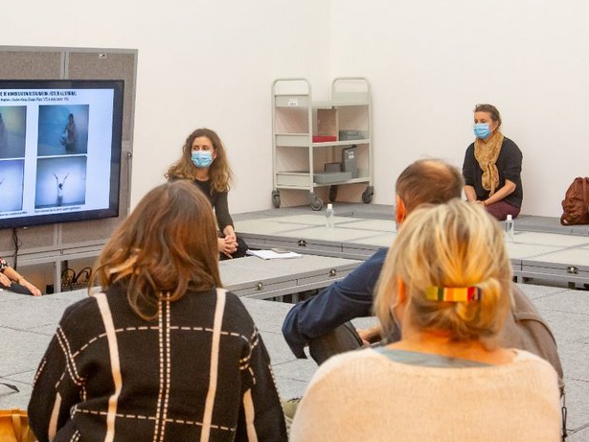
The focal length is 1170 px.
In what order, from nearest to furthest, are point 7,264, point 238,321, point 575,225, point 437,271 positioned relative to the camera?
point 437,271 < point 238,321 < point 7,264 < point 575,225

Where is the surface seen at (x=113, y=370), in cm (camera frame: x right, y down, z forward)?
(-35, 29, 227)

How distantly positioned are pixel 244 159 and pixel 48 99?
3.21 m

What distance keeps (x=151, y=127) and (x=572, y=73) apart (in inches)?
139

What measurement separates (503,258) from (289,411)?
1805 mm

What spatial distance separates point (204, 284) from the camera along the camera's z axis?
2365 millimetres

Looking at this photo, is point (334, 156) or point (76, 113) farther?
point (334, 156)

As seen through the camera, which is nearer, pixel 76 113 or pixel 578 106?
pixel 76 113

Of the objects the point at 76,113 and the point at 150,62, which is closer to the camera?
the point at 76,113

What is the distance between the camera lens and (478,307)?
6.06 feet

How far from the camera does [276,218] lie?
9653 millimetres

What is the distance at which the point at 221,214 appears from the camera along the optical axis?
24.5 ft

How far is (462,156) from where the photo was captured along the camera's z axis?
34.7ft

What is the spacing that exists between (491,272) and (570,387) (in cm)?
285

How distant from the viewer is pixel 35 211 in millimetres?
7441

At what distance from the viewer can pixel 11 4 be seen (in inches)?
324

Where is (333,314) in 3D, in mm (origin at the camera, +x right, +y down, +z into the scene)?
(116, 276, 3482)

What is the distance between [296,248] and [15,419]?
17.1ft

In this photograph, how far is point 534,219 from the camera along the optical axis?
9.86m

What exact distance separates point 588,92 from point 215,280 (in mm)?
7929

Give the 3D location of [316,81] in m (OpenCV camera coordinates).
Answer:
(0.21, -1.33, 11.17)

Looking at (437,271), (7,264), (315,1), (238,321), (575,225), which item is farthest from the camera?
(315,1)

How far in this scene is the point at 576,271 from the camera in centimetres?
678
